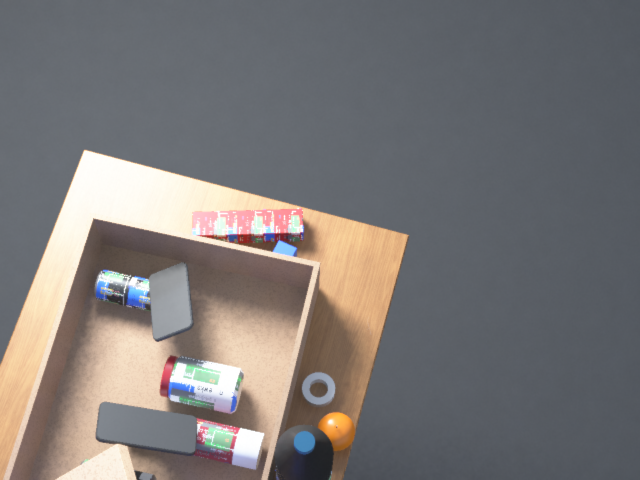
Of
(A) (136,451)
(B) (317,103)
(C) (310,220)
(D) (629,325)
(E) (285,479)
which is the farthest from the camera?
(B) (317,103)

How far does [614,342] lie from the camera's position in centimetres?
300.6

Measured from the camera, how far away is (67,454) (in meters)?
2.112

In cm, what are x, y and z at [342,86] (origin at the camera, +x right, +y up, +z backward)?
(5.8, 39.3, -325.4)

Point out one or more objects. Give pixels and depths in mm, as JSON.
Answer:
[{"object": "box", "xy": [249, 225], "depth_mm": 2232}, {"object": "phone", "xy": [146, 428], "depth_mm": 2033}]

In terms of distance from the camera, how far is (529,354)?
9.815ft

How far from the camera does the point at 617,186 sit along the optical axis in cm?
316.0

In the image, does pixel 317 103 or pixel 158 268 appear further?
pixel 317 103

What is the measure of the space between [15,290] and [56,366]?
963 millimetres

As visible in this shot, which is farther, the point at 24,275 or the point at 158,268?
the point at 24,275

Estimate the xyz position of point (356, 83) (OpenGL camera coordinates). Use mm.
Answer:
(93, 401, -3258)

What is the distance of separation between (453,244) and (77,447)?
4.146ft

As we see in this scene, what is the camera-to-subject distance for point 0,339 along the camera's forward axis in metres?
2.984

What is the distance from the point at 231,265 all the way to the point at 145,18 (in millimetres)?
1311

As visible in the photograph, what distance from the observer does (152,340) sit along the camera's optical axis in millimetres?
2189

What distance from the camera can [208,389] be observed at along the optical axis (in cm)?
208.2

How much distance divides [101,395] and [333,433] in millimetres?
402

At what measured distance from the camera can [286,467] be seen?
1.863 metres
